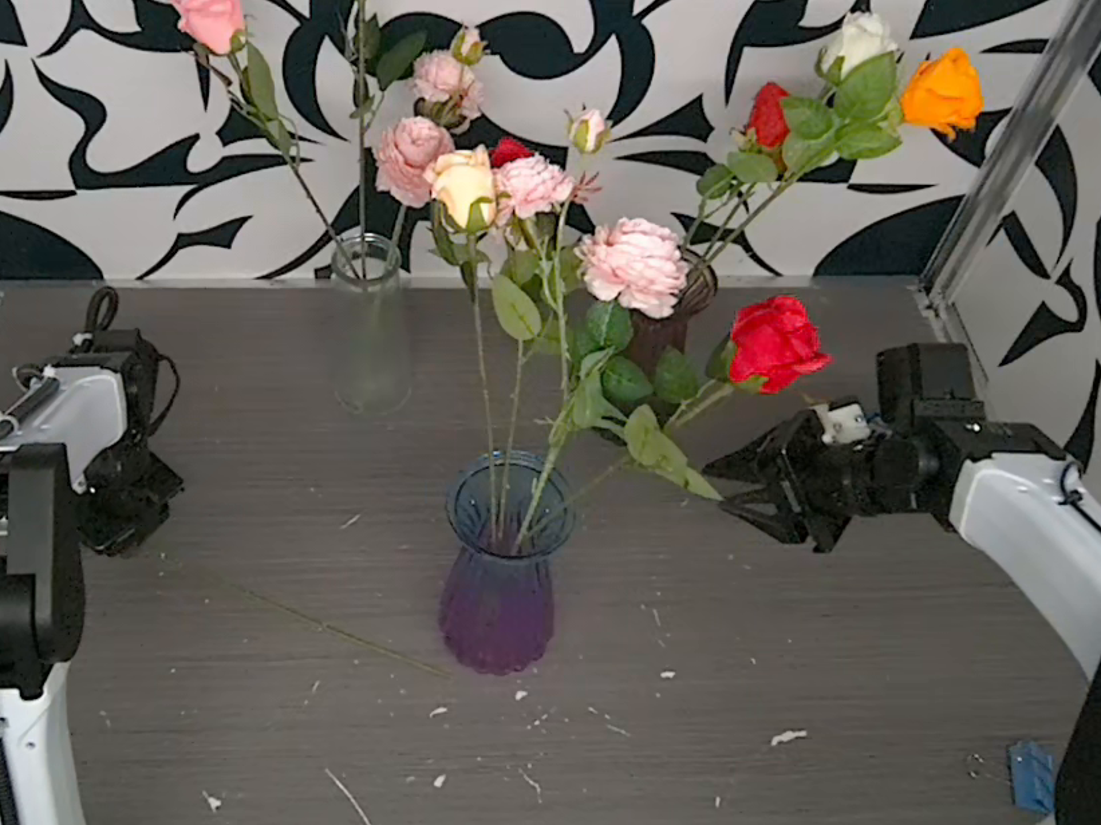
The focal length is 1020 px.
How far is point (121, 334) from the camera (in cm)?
89.5
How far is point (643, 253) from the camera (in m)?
0.692
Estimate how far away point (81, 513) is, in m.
0.916
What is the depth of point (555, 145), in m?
1.143
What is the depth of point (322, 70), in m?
1.071
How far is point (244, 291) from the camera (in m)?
1.239
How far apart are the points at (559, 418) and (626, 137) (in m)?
0.500
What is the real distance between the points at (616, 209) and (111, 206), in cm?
59.9
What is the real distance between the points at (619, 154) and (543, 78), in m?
0.136
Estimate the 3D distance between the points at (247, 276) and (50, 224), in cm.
24.1
